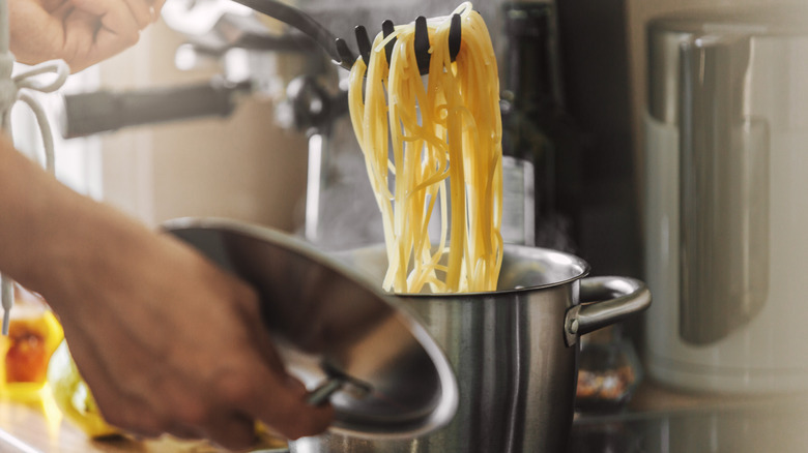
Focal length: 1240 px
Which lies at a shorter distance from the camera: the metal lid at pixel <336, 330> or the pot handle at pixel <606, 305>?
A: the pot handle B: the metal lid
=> B
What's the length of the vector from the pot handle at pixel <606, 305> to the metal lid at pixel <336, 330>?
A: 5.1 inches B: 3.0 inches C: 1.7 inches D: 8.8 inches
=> D
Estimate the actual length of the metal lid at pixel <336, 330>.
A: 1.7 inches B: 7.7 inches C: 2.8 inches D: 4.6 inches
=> B
